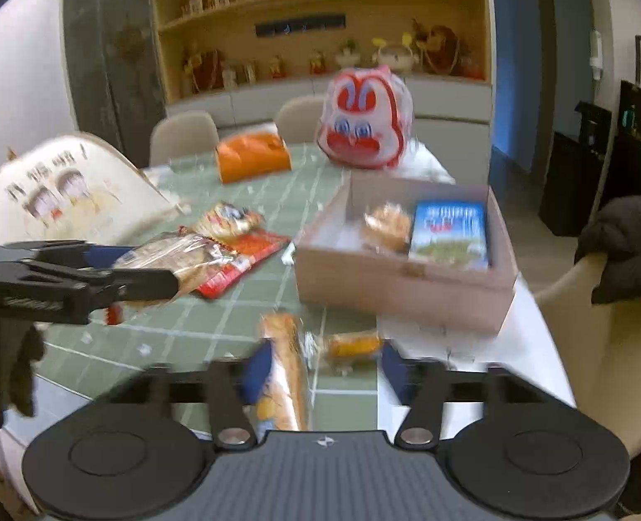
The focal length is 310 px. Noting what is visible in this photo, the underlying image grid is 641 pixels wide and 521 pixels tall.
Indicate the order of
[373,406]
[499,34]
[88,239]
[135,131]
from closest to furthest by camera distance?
[373,406]
[88,239]
[135,131]
[499,34]

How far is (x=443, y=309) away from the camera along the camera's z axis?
25.2cm

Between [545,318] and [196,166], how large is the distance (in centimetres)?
93.1

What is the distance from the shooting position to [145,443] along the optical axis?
0.047 meters

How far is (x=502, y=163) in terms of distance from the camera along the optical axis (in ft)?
9.438

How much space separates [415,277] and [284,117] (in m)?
1.077

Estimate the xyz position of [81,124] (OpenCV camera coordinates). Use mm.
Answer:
(-1623, -938, 1475)

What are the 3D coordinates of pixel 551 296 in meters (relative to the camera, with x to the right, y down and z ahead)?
(0.499, 0.074, 0.529)

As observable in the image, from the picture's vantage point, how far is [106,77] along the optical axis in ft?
4.244

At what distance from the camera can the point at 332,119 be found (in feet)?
1.957

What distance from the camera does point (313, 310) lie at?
297 mm

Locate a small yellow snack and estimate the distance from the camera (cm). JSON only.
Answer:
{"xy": [351, 345], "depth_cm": 23.9}

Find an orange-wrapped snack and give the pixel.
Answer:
(285, 365)

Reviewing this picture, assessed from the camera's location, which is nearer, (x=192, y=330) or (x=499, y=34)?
(x=192, y=330)

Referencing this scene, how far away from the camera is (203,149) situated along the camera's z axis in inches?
52.53

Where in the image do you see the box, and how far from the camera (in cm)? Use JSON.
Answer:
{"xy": [400, 286], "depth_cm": 25.5}

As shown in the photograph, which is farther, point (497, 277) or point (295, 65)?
point (295, 65)

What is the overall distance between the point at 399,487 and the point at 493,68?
155.9 cm

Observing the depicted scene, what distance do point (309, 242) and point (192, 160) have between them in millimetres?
620

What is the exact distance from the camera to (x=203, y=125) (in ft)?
4.293
